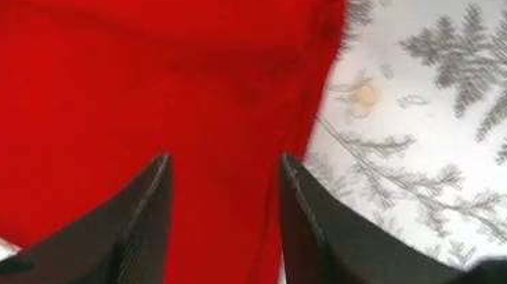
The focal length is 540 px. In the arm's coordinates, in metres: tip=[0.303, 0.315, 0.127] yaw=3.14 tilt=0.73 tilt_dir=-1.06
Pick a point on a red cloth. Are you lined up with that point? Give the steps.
Red cloth: pixel (96, 55)
Going straight down, the gripper lands at: (322, 86)
Gap right in the picture ~ -0.110 m
Gap up in the picture ~ 0.008 m
Picture right, in the arm's axes = (cos(yaw), sin(yaw)) = (cos(3.14), sin(3.14)) = (-1.000, 0.002)
Picture up, in the arm's axes = (-sin(yaw), cos(yaw)) = (-0.002, -1.000)
Move = gap right * picture right + gap up * picture up = -0.110 * (-1.000, 0.002) + 0.008 * (-0.002, -1.000) = (0.110, -0.008) m
Target = tip + move = (0.303, 0.315) + (0.110, -0.008) = (0.413, 0.307) m
Length of the move = sqrt(0.110**2 + (-0.008)**2) = 0.110 m
Lined up (within 0.02 m)? 0.110 >= 0.02, so no
